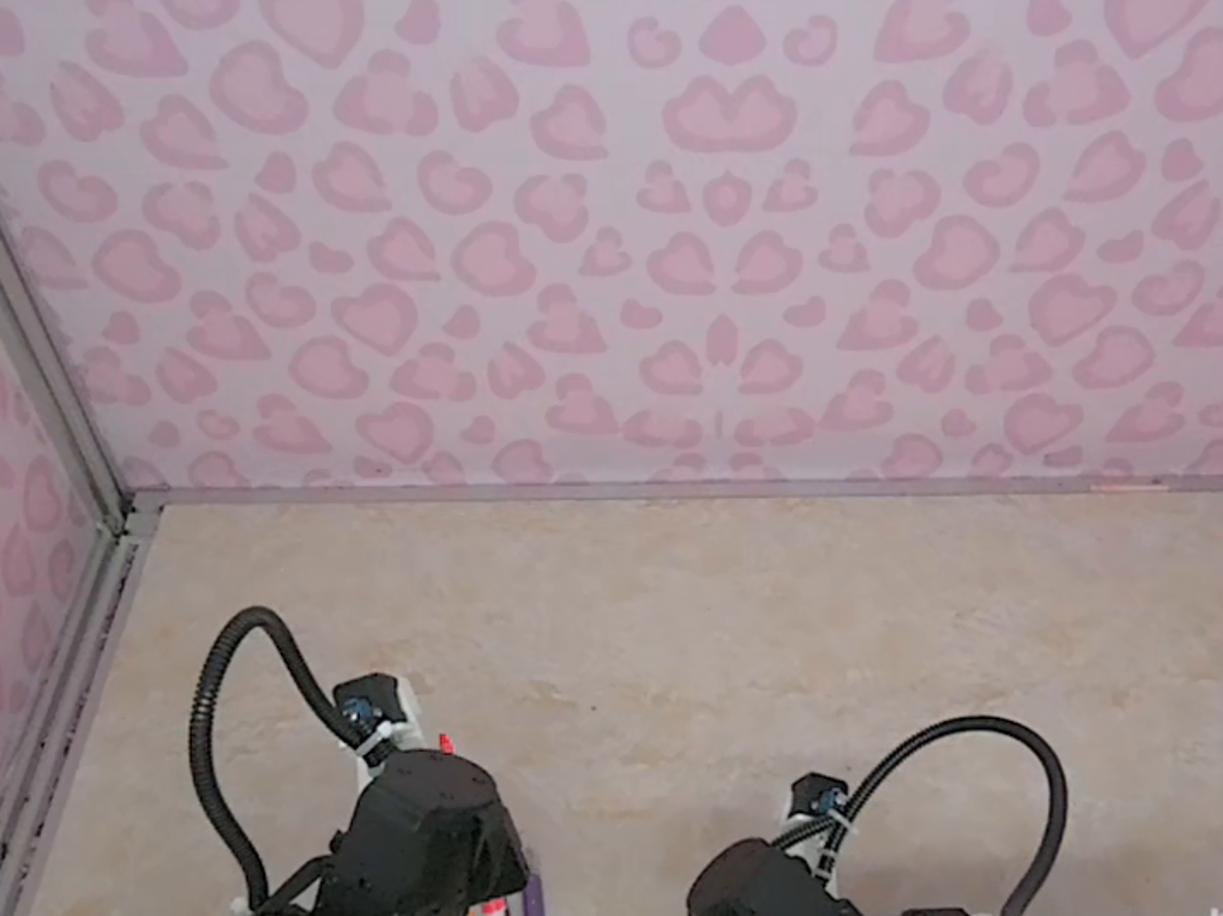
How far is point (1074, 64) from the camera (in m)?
0.956
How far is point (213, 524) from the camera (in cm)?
122.3
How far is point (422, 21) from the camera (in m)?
0.926
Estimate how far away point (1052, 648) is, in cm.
111.8
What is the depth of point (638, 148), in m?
1.002
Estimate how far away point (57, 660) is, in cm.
116.8
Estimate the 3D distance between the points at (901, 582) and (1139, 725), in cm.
23.8
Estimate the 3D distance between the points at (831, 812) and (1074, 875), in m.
0.276
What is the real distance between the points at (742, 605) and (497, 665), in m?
0.224
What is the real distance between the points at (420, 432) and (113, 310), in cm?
28.3
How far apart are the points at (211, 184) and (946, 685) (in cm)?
72.6
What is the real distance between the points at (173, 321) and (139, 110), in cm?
19.7
